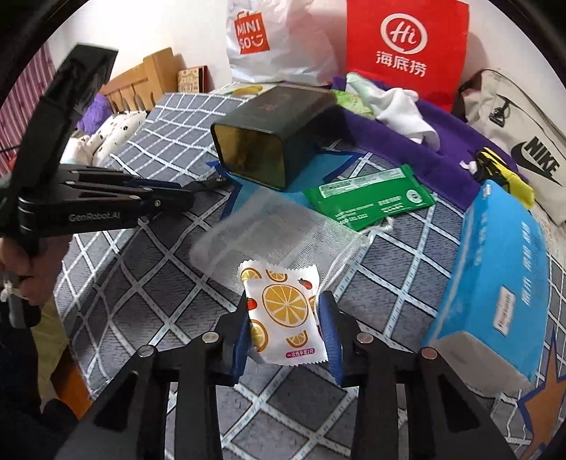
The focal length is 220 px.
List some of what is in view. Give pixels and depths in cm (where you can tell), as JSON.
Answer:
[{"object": "sheer mesh pouch", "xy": [269, 230]}, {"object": "blue tissue pack", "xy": [496, 283]}, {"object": "wooden headboard", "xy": [141, 81], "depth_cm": 70.0}, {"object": "green wipes pack", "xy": [368, 198], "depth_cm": 18.2}, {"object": "Nike bag", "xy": [524, 141]}, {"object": "purple towel", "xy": [407, 141], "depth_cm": 18.5}]

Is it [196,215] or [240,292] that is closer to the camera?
[240,292]

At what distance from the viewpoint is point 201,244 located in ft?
0.55

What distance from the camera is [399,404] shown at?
0.286ft

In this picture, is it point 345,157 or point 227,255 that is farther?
point 345,157

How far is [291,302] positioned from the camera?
0.11 meters

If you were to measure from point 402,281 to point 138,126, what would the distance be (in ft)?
4.17

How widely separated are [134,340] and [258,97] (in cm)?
24.8

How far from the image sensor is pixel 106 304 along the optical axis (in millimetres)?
134

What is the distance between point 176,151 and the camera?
260mm

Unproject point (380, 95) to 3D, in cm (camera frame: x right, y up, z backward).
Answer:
(12.1, 17.2, -21.7)

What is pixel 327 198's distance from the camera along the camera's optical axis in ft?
0.60

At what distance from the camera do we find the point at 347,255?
0.506ft

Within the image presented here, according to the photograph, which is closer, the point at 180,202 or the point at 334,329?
the point at 334,329

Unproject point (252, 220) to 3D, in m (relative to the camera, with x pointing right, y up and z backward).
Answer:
(-0.025, 0.008, -0.180)

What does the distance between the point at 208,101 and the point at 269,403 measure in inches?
16.57

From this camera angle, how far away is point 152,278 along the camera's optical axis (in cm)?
15.1

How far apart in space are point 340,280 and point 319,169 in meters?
0.12
